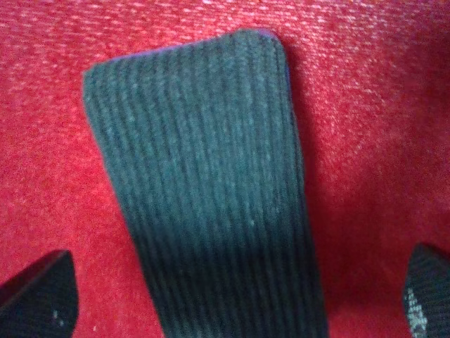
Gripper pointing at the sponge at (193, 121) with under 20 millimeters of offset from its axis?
no

